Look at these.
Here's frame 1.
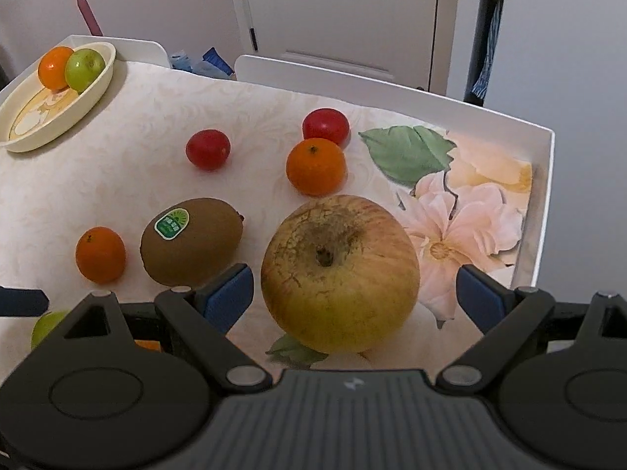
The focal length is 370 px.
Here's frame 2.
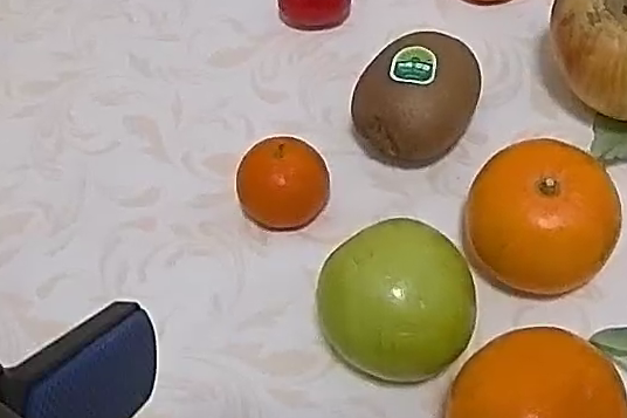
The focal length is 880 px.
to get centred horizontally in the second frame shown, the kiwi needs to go left.
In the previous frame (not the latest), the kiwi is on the left.
